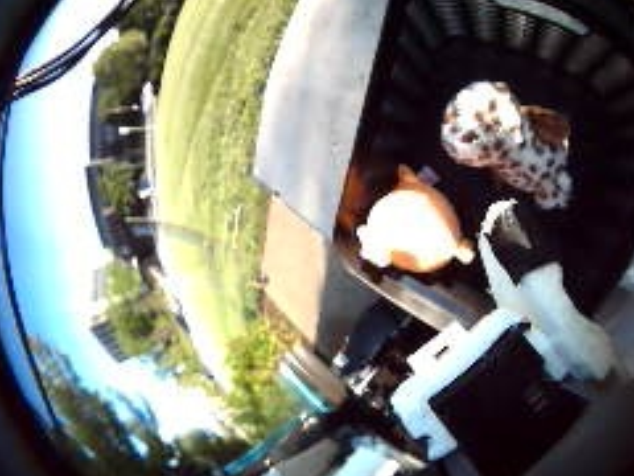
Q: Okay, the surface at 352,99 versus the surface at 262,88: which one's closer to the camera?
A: the surface at 352,99
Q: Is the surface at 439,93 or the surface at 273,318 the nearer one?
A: the surface at 439,93
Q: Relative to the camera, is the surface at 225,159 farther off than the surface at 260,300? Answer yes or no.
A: no
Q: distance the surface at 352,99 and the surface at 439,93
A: approximately 15 cm
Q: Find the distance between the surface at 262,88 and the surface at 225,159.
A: approximately 94 cm
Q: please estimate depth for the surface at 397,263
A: approximately 22 cm
